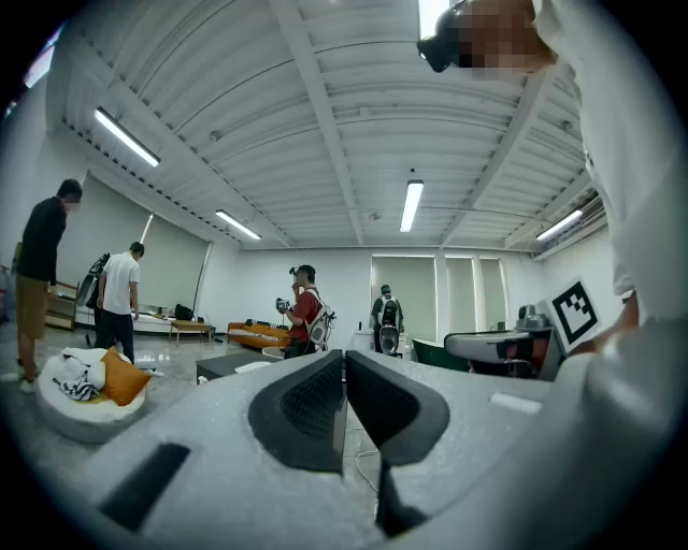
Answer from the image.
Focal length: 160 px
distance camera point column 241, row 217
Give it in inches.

Close to 129.1 in.

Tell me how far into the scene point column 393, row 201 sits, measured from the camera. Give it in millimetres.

Close to 2555 mm.

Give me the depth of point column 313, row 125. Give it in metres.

It's about 1.359 m away.

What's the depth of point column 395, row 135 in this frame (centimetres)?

Its depth is about 143.1 cm.

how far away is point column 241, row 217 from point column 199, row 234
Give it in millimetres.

Just about 1426 mm.

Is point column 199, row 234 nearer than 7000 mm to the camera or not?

yes

